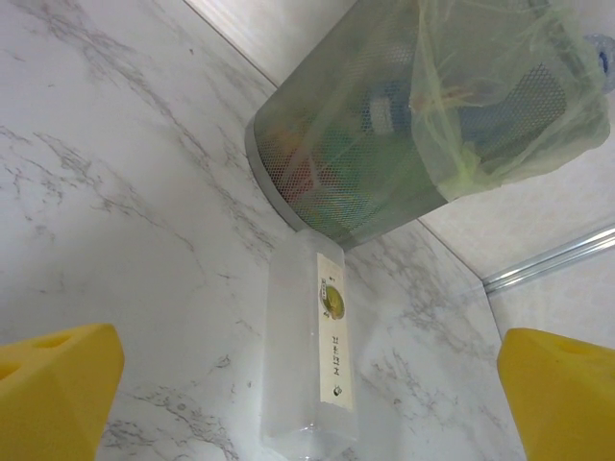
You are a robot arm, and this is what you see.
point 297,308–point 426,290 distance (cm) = 37.5
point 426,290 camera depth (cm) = 60.8
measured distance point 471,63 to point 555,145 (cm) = 10.7
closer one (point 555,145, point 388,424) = point 555,145
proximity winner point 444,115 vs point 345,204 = point 444,115
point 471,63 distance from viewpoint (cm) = 26.6
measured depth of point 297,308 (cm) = 29.5
